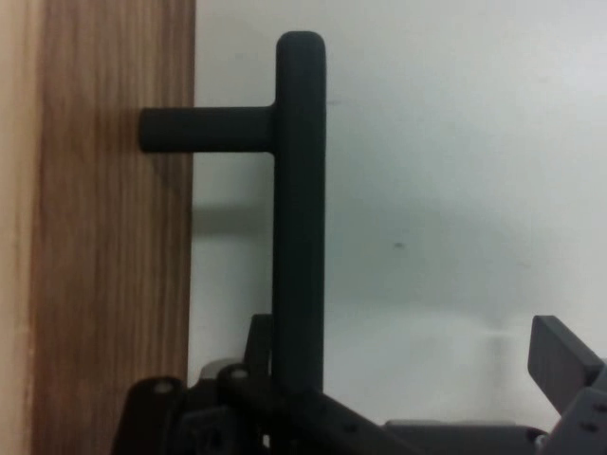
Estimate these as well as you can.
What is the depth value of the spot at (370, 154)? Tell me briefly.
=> The camera is 23.9 cm from the spot at (370, 154).
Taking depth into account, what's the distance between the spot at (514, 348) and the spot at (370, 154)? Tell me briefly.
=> Straight line: 9.6 cm.
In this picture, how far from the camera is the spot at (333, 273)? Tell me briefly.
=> 23.6 cm from the camera.
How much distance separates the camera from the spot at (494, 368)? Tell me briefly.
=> Depth: 22.5 cm.
